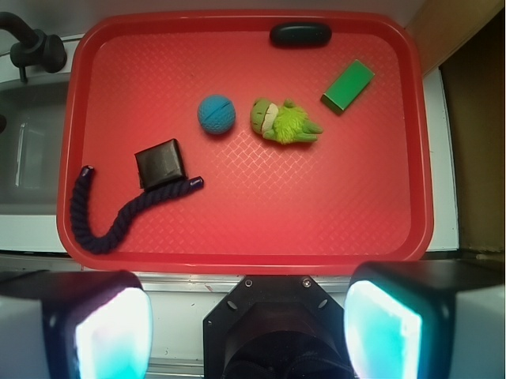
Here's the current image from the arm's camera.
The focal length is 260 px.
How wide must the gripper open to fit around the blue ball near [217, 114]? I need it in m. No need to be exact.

About 0.04 m.

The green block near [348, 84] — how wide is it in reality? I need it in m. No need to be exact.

About 0.03 m.

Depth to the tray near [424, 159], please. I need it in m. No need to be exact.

About 0.28 m.

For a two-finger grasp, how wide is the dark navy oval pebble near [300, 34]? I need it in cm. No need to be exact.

About 3 cm.

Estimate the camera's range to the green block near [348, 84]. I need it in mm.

About 298 mm.

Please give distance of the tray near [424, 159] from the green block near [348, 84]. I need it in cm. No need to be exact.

About 12 cm.

